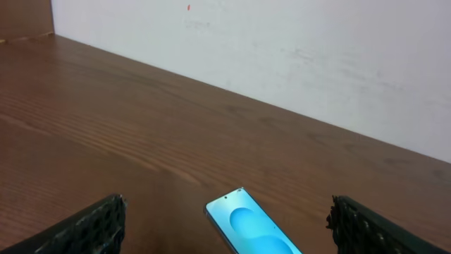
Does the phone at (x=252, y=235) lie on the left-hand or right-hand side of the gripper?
right
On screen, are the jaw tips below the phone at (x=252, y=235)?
no
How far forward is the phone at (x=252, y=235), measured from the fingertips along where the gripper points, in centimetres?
11.3
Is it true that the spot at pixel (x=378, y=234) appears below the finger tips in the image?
yes
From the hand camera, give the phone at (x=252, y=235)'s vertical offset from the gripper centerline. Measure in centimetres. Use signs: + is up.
-15.8
